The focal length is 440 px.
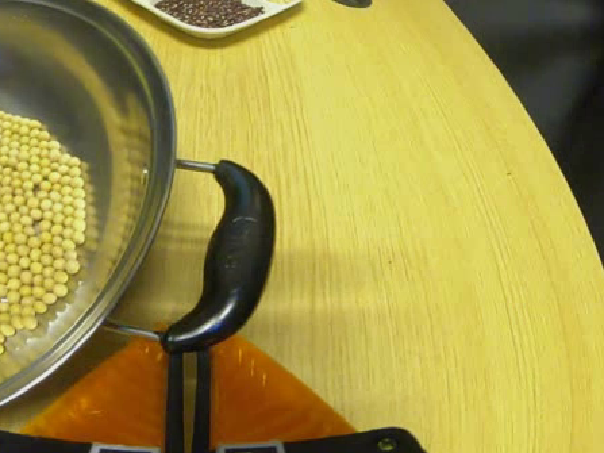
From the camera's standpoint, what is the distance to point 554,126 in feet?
2.106

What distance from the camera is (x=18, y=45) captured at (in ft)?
0.598

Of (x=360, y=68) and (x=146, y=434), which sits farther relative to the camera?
(x=360, y=68)

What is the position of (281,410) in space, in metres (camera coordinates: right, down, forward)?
(-0.002, 0.053, 0.101)

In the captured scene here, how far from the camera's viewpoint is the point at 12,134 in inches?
7.36

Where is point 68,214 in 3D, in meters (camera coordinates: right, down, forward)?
(-0.106, -0.003, 0.176)

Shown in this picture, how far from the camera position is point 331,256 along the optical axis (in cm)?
22.2

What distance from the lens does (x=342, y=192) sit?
24.6 centimetres

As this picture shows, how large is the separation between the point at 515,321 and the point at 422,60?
25.5 cm

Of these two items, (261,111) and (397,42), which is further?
(397,42)

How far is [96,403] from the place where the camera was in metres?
0.093

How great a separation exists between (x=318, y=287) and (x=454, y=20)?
39.2 centimetres

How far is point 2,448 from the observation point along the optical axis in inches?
2.41

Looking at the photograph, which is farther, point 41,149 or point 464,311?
point 464,311

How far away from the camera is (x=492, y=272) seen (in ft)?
0.794

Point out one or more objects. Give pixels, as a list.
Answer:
- steel pot [74,46]

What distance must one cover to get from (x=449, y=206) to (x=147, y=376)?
0.210 meters

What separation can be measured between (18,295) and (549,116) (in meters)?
0.764
